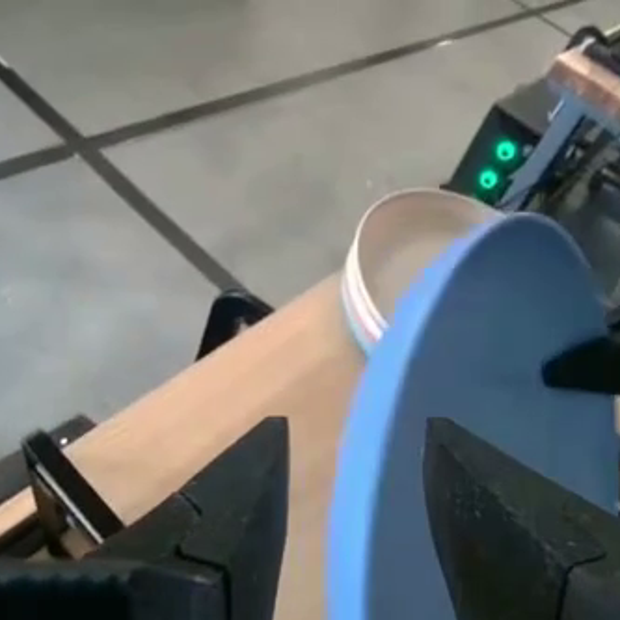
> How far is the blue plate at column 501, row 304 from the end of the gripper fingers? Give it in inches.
5.5
